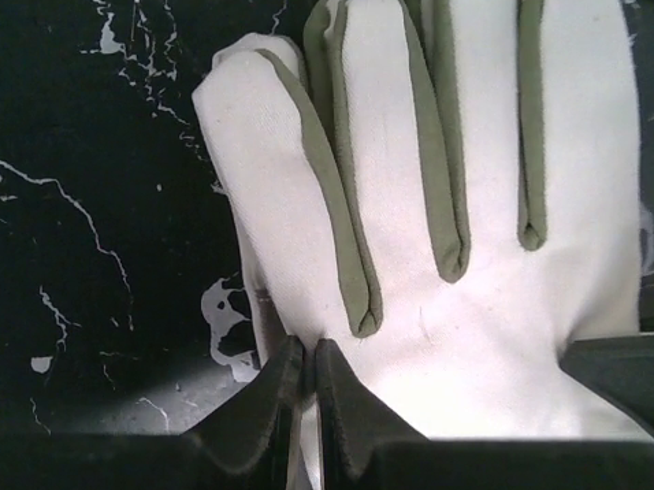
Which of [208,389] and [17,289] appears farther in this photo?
[208,389]

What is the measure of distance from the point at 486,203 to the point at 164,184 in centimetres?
9.9

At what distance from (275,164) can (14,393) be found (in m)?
0.104

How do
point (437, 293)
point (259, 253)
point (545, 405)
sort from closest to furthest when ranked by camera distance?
point (259, 253), point (437, 293), point (545, 405)

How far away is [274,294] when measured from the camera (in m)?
0.146

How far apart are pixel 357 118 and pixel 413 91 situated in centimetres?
1.9

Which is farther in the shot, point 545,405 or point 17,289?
point 545,405

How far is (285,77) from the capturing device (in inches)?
5.85

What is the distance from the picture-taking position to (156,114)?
0.538ft

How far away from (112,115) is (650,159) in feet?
0.707

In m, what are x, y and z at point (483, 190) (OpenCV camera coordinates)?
(0.047, -0.016, 0.166)

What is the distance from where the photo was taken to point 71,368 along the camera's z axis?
0.159 metres

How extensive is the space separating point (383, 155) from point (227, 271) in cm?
6.2

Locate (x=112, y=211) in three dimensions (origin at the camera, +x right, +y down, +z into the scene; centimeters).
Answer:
(-6.5, -1.0, 16.1)

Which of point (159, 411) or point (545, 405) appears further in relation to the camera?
point (545, 405)

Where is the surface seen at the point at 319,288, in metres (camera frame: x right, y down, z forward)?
(-0.002, 0.012, 0.149)

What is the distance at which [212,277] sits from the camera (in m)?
0.173

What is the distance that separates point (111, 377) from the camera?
16.3 cm

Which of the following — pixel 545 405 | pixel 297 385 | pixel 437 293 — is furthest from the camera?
pixel 545 405

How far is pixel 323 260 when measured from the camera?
149 millimetres

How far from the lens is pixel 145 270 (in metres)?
0.165

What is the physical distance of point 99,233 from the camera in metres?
0.160

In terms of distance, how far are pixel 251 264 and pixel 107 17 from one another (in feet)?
0.275
